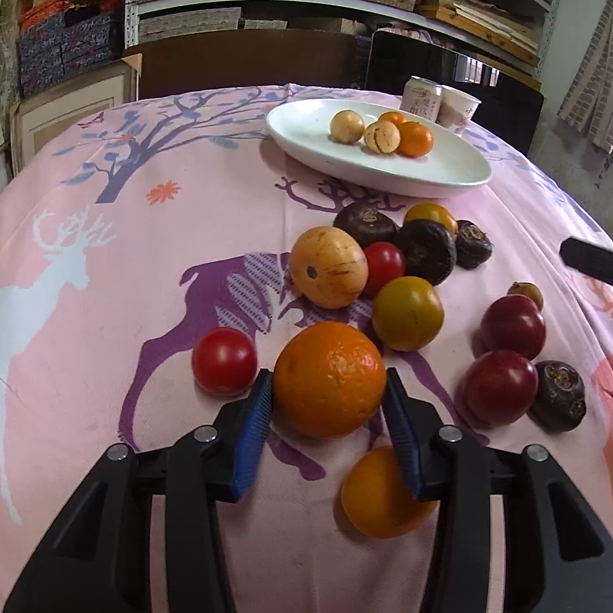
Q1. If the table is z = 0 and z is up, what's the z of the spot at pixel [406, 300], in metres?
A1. Approximately 0.030 metres.

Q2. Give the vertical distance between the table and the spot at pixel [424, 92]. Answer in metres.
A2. Approximately 0.066 metres.

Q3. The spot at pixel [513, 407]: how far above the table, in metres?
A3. Approximately 0.024 metres.

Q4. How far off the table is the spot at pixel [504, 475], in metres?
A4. Approximately 0.062 metres.

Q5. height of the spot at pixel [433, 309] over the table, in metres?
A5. Approximately 0.029 metres.

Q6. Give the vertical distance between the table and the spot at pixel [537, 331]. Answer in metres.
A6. Approximately 0.032 metres.

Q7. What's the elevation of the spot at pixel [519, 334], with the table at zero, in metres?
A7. Approximately 0.029 metres.

